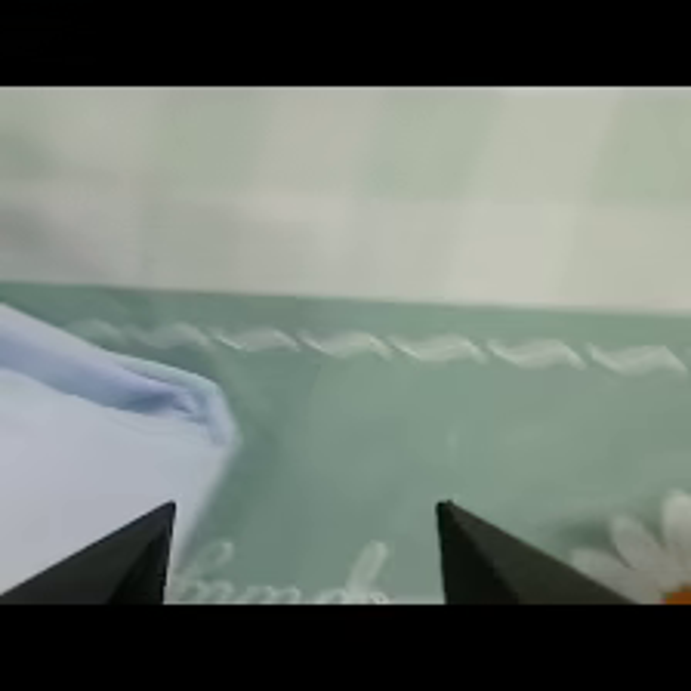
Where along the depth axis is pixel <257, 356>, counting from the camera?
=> approx. 29.0 cm
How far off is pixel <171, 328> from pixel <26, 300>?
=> approx. 6.4 cm
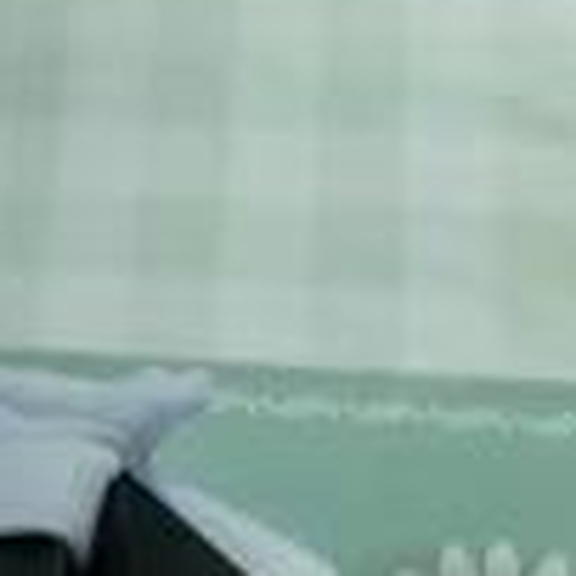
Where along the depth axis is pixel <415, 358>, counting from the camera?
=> approx. 57.0 cm
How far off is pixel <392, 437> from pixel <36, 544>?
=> approx. 40.4 cm
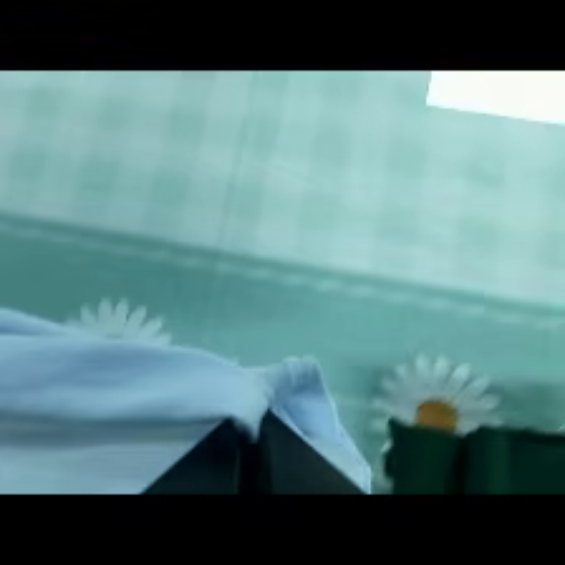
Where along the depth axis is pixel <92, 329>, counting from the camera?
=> approx. 58.4 cm
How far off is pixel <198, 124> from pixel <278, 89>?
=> approx. 9.7 cm
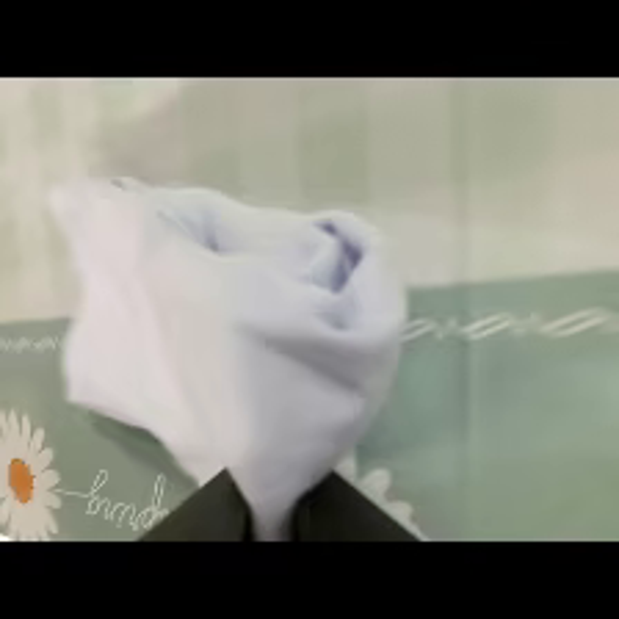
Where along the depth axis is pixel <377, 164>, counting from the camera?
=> approx. 29.2 cm
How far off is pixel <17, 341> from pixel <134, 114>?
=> approx. 23.1 cm
